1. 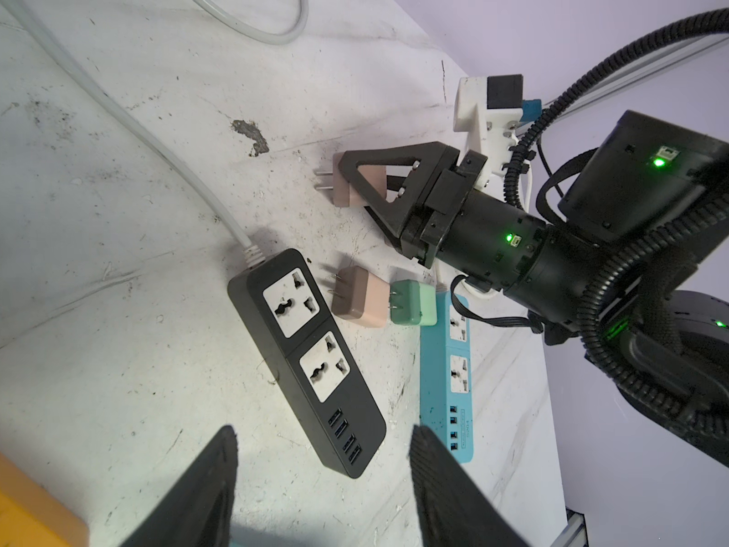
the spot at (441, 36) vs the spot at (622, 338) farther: the spot at (441, 36)
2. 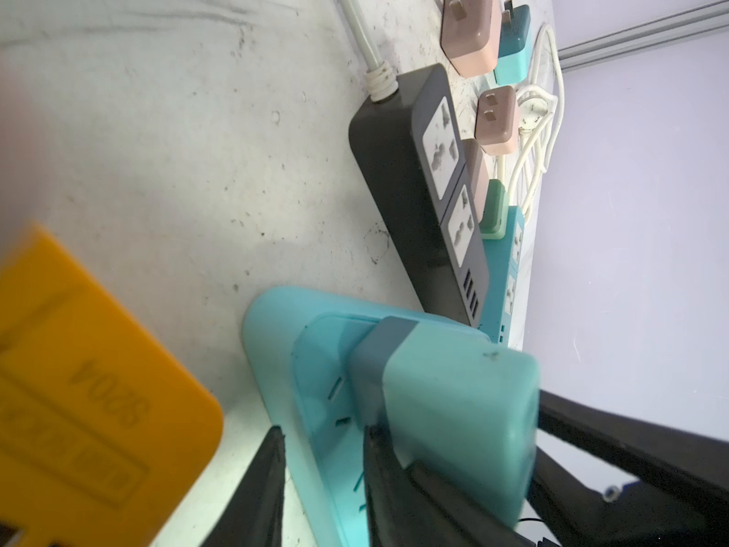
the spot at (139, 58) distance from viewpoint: 7.2 cm
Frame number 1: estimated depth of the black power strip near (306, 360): 20.7 cm
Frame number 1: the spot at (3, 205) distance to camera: 13.1 cm
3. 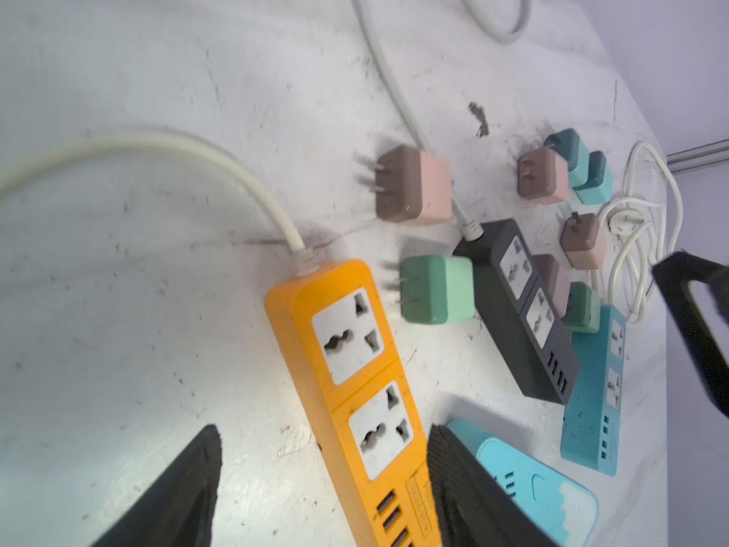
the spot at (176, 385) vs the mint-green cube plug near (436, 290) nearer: the spot at (176, 385)
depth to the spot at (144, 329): 12.2 cm
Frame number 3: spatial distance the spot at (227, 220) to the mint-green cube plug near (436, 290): 12.8 cm
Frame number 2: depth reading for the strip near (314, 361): 9.1 cm
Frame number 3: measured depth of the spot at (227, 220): 14.5 cm
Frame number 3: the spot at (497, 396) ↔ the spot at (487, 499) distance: 23.1 cm
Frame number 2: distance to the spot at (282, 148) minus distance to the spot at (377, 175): -3.8 cm
